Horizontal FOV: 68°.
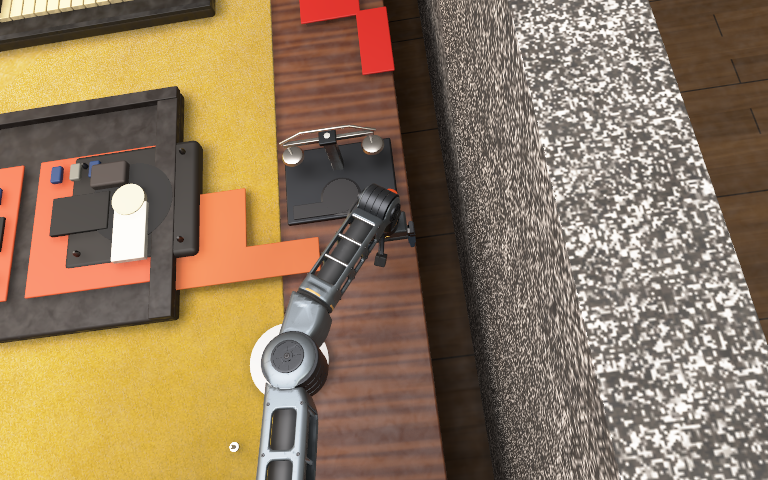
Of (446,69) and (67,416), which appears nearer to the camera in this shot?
(67,416)

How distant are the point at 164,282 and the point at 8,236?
1.599 ft

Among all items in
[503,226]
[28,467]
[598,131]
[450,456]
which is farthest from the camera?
[450,456]

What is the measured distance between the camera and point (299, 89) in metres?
1.686

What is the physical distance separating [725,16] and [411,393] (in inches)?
88.08

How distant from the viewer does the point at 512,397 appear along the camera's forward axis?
3.688ft

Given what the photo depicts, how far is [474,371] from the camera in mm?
2073

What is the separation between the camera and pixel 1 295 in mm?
1494

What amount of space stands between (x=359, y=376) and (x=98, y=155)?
961 millimetres

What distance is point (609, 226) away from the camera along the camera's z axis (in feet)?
1.803

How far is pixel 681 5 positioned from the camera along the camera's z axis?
8.271ft

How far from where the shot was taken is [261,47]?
1.743 metres

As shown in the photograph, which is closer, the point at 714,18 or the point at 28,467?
the point at 28,467

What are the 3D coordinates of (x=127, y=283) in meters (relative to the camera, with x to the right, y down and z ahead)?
(-0.655, 0.111, 1.467)

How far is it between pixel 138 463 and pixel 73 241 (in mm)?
601

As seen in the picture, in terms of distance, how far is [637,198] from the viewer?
1.825ft

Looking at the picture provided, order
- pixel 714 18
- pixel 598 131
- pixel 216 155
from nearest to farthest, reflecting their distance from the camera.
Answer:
pixel 598 131
pixel 216 155
pixel 714 18

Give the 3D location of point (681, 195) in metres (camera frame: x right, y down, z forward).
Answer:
(0.286, -0.043, 0.553)

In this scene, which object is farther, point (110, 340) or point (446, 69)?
point (446, 69)

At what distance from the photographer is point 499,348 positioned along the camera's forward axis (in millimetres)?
1235

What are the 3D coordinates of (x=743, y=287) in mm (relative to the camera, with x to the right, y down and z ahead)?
(323, 43, 516)

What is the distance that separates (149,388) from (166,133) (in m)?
0.691

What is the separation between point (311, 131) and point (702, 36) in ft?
6.443
